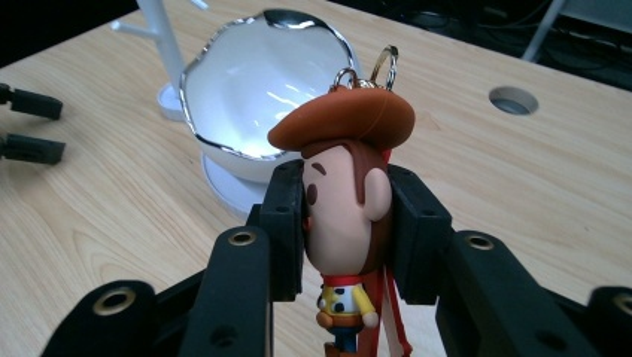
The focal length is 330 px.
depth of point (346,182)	84 millimeters
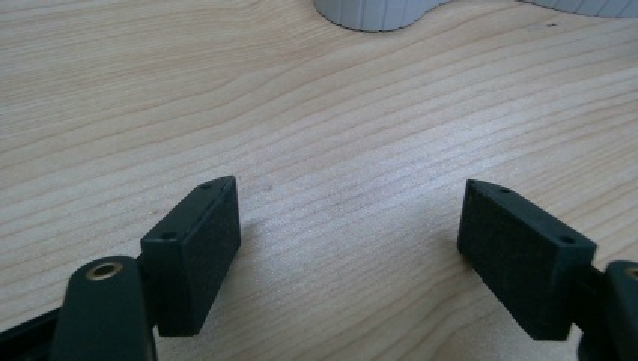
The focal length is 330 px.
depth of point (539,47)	164 millimeters
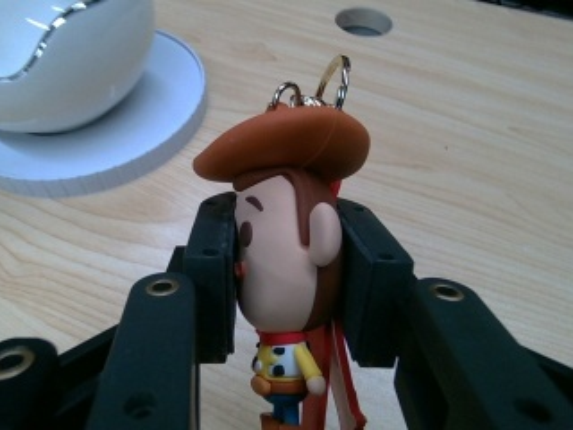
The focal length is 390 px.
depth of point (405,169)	246 millimeters
